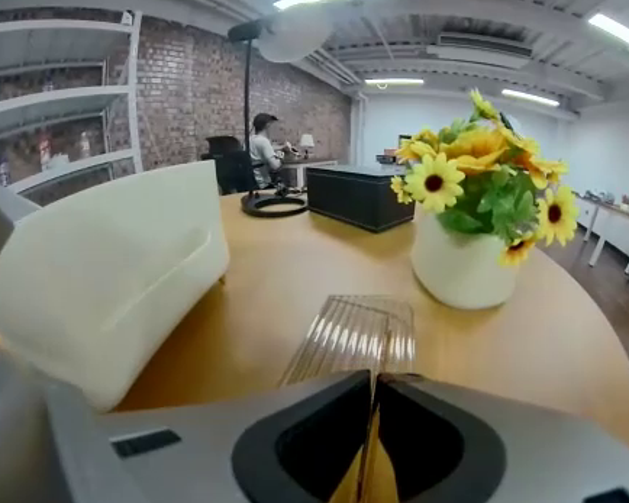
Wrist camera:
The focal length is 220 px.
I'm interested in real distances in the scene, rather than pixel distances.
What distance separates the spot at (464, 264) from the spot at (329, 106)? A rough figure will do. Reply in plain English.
distance from the spot at (464, 264) to the spot at (329, 106) is roughly 5.53 m
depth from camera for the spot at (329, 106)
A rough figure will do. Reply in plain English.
Relative to the camera, the spot at (329, 106) sits at a depth of 4.59 m.
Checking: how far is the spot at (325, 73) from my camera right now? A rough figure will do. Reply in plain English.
The distance from the camera to the spot at (325, 73) is 3.98 m.
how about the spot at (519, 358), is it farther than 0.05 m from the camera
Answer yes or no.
yes
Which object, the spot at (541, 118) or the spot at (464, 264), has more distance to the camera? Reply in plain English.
Ranking the spot at (541, 118) and the spot at (464, 264) by depth, the farther comes out as the spot at (541, 118).
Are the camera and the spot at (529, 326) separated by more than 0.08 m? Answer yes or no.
yes
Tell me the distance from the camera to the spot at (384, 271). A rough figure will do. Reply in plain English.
From where the picture was taken, the spot at (384, 271) is about 0.25 m away.
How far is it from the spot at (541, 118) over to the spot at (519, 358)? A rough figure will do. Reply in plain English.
The segment joining the spot at (541, 118) and the spot at (519, 358) has a length of 5.92 m.
